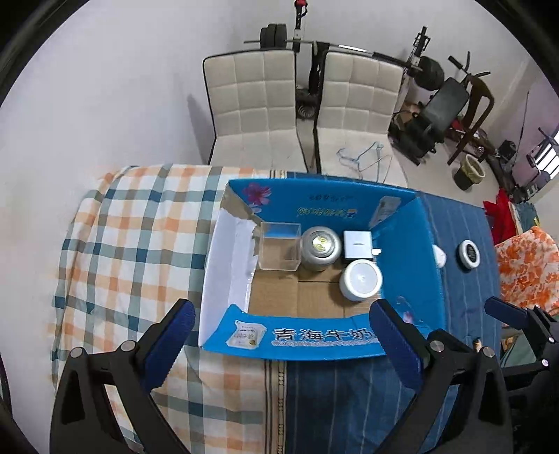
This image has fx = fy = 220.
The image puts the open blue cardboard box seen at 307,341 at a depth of 10.8 inches.
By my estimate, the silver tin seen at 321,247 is 13.8 inches from the camera.
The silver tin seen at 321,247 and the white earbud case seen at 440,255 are 11.6 inches apart.
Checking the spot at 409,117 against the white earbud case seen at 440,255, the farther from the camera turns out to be the spot at 409,117.
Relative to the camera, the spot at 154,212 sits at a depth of 17.1 inches.
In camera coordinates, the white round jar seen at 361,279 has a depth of 13.4 inches.
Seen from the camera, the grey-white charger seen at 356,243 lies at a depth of 14.6 inches.
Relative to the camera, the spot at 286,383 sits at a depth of 12.2 inches.
